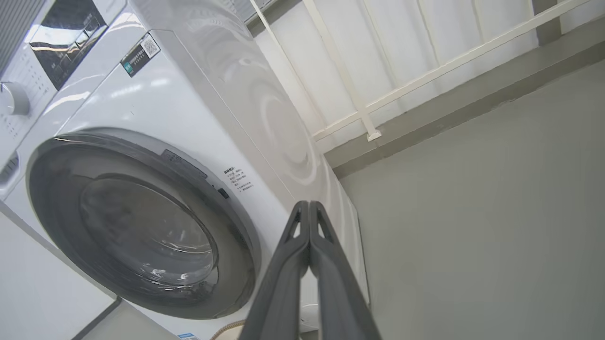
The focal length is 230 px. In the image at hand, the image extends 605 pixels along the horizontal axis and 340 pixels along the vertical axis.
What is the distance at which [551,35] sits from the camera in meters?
0.918

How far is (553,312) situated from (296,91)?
3.463ft

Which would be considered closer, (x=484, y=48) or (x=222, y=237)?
(x=222, y=237)

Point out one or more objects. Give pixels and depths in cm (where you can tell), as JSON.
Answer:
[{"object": "round knob", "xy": [12, 98]}, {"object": "dark panel", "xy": [66, 42], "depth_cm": 29.9}, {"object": "pale wall", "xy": [426, 42], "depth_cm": 95.7}]

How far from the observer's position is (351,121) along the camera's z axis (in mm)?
1101

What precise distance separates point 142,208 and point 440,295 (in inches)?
25.88

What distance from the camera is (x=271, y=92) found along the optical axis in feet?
1.846

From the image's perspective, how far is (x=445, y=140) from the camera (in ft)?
3.091

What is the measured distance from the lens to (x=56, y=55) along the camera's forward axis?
310 mm

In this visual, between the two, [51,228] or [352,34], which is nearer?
[51,228]

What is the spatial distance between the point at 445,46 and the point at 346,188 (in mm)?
730

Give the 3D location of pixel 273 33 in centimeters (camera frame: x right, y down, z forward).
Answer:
(-11.9, -57.4, 98.4)

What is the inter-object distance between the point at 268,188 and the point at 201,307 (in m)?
0.352

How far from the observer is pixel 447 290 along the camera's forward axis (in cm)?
49.2

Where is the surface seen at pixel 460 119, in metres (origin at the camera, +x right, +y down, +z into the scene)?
(0.673, -0.207, 0.975)

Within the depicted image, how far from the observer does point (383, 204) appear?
837mm

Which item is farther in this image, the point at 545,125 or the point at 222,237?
the point at 545,125

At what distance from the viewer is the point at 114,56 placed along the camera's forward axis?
0.297 meters
